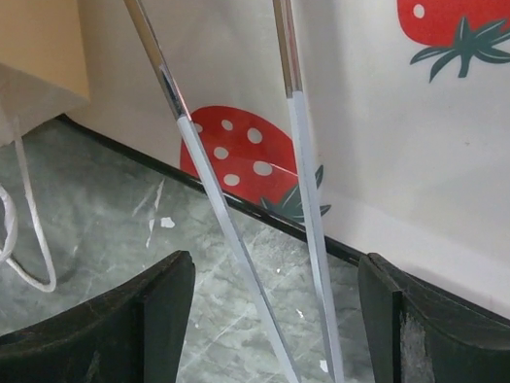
Q1. What's the remaining forward stroke to the paper bag located at (13,93)? Roughly is fine. Spell it out.
A1. One hundred seventeen millimetres.

Q2. How far do I need to slide sideways to line up with the strawberry-print tray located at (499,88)? Roughly is fine. Spell it out.
A2. Eighty-four millimetres to the right.

Q3. hmm, the paper bag located at (13,93)... left of my hand or right?
A3. Left.

Q4. How far must you still advance to be level with the strawberry-print tray? Roughly is fine. Spell it out.
A4. Fifty-four millimetres.

